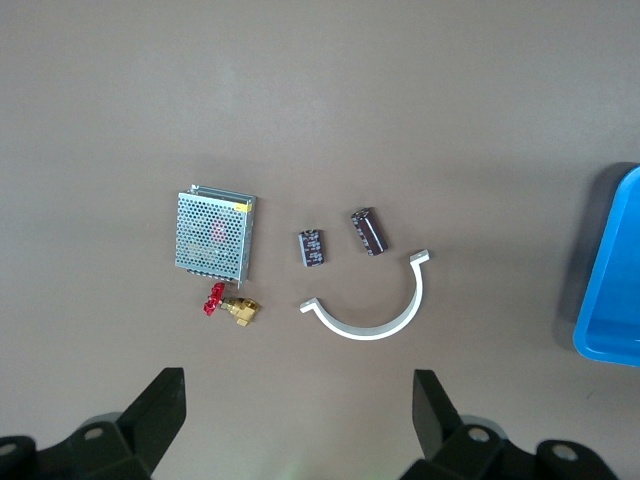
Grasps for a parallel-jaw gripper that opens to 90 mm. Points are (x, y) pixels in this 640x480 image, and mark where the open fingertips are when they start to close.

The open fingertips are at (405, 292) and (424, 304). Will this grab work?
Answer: Yes

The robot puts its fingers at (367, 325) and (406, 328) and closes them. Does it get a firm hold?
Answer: No

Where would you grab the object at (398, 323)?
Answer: [[376, 311], [397, 341]]

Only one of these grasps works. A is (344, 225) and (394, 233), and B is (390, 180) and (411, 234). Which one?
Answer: A

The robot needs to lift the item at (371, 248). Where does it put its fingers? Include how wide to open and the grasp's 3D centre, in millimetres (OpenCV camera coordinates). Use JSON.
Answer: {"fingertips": [[354, 237], [386, 222]], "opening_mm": 48, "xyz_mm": [65, -20, 537]}

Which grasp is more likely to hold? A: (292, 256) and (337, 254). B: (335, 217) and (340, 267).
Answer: A

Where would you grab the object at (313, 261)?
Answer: [[296, 247], [329, 243]]

